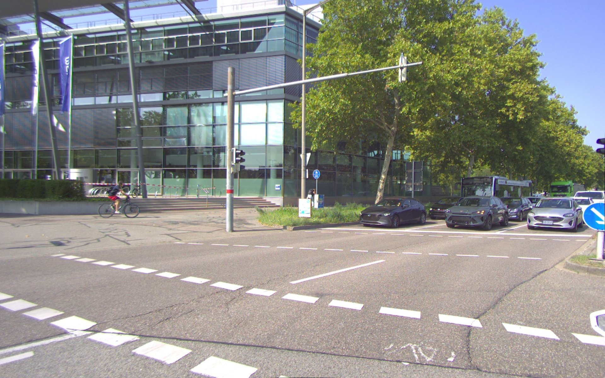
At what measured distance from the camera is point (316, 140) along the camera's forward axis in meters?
21.5

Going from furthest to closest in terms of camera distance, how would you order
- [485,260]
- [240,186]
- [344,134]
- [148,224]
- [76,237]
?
[240,186], [344,134], [148,224], [76,237], [485,260]

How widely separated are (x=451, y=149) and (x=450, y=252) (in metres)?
31.8

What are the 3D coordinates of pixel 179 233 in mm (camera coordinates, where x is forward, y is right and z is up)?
(10938, -4412, -1441)

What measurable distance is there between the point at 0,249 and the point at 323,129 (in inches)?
725

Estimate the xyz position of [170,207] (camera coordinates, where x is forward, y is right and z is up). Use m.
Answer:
(20.99, -9.10, -1.02)

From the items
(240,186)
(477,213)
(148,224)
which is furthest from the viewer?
(240,186)

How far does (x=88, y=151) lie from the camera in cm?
3889

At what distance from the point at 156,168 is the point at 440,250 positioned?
28145mm

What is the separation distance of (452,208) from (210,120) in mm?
22211

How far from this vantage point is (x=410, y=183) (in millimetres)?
24739

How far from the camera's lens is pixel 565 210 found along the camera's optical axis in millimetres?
7051

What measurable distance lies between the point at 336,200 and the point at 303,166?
7.40 metres

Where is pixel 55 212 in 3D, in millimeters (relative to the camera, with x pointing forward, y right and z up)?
(16464, -13208, -1085)

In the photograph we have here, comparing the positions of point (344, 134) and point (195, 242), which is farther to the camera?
point (344, 134)

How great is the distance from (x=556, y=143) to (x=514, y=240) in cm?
3499

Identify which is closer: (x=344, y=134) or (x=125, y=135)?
(x=344, y=134)

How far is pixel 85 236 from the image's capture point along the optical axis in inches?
384

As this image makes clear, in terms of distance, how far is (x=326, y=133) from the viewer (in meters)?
23.3

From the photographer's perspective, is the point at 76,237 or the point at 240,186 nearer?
the point at 76,237

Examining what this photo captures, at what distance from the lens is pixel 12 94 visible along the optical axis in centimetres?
3305

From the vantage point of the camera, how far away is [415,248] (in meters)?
8.63

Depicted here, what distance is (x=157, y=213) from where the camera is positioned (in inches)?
672
